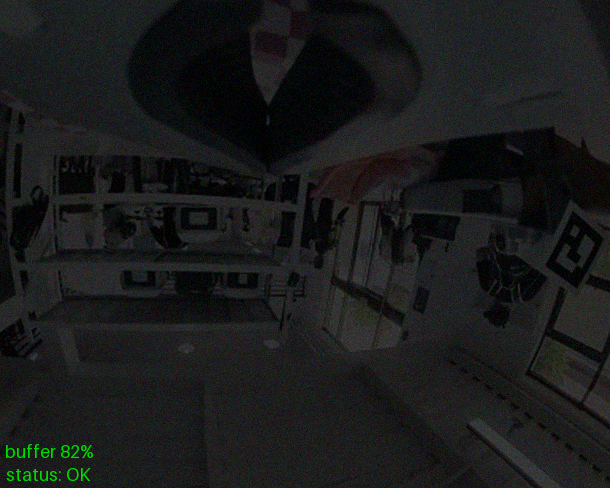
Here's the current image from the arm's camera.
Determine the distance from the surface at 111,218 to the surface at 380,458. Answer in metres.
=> 5.37 m.
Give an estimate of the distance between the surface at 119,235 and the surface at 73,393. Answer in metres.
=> 3.11 m.
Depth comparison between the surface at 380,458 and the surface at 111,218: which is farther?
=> The surface at 111,218.
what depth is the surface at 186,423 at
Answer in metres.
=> 1.60 m.
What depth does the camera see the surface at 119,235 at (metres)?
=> 3.75 m.
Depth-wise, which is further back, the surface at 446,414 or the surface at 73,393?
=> The surface at 446,414.
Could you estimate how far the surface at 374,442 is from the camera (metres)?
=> 1.76 m.
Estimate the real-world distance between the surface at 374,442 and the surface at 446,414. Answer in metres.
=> 1.12 m.
